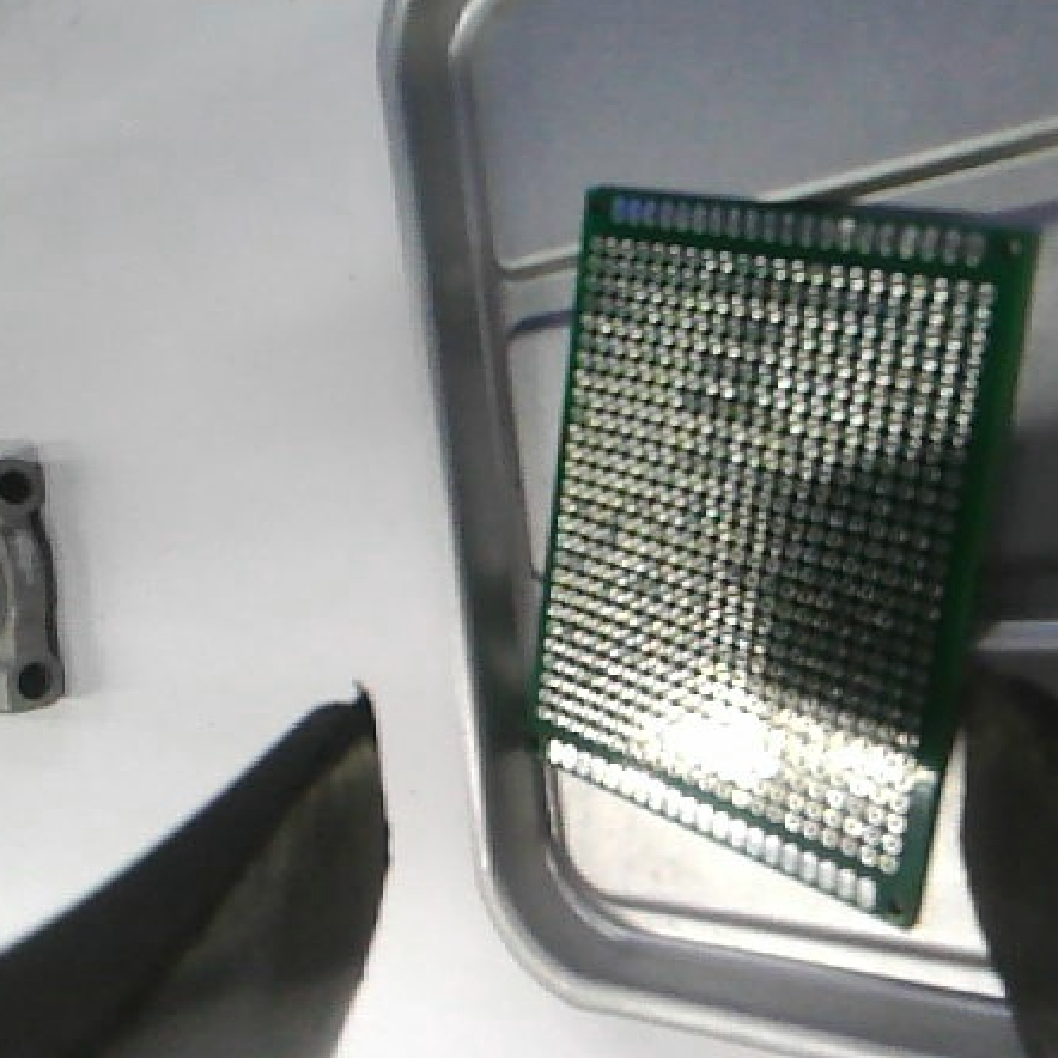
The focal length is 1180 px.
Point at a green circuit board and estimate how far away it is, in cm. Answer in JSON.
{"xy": [795, 369], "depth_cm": 13.8}
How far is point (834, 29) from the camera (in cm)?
13.4
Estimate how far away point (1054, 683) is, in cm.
12.4
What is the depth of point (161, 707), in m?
0.229
